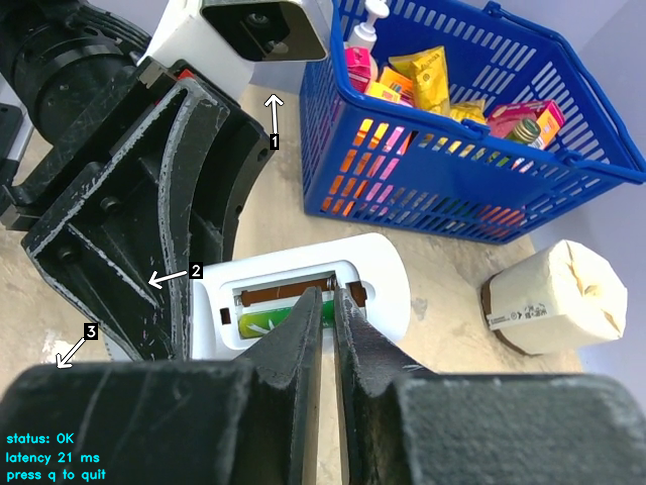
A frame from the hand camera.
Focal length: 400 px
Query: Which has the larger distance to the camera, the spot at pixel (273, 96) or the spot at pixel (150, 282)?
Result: In terms of distance to the camera, between the spot at pixel (273, 96) and the spot at pixel (150, 282) the larger belongs to the spot at pixel (273, 96).
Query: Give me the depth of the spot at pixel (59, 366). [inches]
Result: From the viewpoint of this photo, the spot at pixel (59, 366) is 1.3 in away.
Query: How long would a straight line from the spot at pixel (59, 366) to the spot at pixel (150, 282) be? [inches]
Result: The vector from the spot at pixel (59, 366) to the spot at pixel (150, 282) has a length of 5.4 in.
